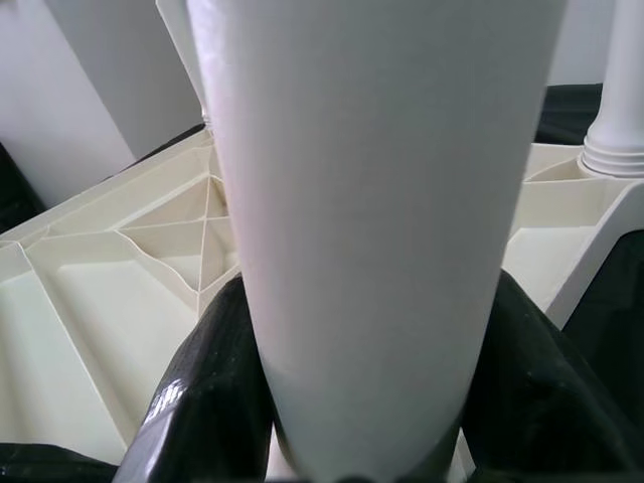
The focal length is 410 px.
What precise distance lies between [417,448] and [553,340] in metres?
0.026

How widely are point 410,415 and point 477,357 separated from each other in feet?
0.044

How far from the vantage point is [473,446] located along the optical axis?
0.065m

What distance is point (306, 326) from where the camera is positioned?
0.054m

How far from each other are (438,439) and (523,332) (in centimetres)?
2.1

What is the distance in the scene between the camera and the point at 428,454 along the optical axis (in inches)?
2.51

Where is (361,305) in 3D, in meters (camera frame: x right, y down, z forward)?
(0.005, 0.009, 0.052)

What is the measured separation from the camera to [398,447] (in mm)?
61

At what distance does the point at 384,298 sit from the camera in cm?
5.2

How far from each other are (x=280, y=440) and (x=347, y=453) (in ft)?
0.045

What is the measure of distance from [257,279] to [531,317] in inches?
1.66

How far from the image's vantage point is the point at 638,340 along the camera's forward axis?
0.187m

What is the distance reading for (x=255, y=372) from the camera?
0.203 feet

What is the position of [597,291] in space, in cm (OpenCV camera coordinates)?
(14.4, 2.9, 21.2)

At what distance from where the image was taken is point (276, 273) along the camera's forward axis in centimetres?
5.3

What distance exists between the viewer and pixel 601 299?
8.22 inches

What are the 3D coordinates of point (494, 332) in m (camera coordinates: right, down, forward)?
(0.026, 0.015, 0.062)
